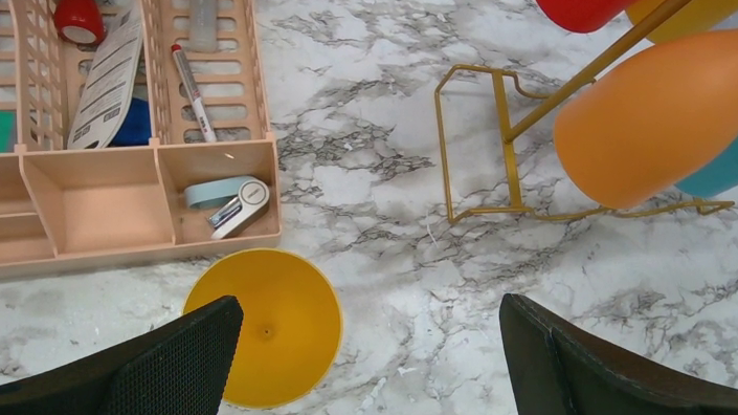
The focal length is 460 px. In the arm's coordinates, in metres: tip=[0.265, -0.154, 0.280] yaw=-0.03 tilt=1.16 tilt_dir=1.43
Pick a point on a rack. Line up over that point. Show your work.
Rack: pixel (56, 210)
Spot straight below the gripper: (318, 336)
Offset right in the picture ≈ -0.187 m
Offset up in the picture ≈ 0.094 m
Picture right, in the arm's axes = (cos(yaw), sin(yaw)) = (cos(-0.03), sin(-0.03)) = (1.000, -0.030)
Picture up, in the arm's axes = (-sin(yaw), cos(yaw)) = (0.030, 1.000)
Move = offset right × picture right + offset up × picture up = -0.187 × (1.000, -0.030) + 0.094 × (0.030, 1.000) = (-0.184, 0.100) m
New position = tip + move = (0.265, -0.154) + (-0.184, 0.100) = (0.081, -0.054) m
Distance to move = √((-0.184)² + 0.100²) = 0.209 m
Lined up to begin with (within 0.02 m)? 0.209 ≥ 0.02, so no
